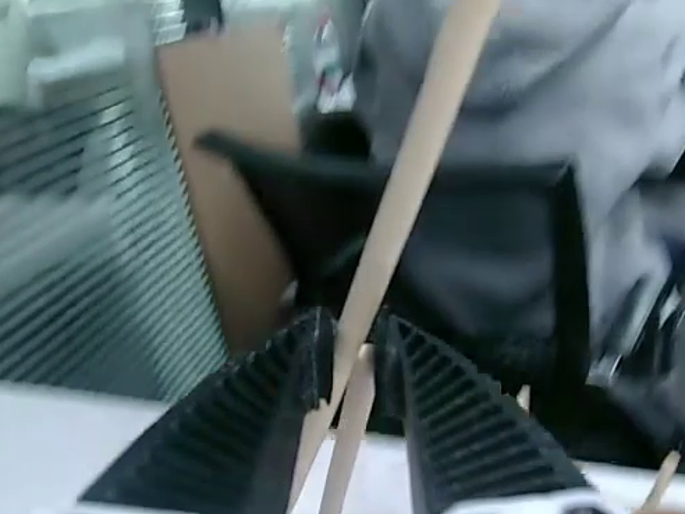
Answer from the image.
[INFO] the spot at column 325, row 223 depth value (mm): 783
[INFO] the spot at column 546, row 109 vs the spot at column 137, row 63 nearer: spot at column 546, row 109
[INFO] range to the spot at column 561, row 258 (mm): 700
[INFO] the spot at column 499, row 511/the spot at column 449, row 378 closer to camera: spot at column 499, row 511
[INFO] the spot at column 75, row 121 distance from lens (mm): 960
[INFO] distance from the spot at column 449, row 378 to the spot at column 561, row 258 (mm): 633
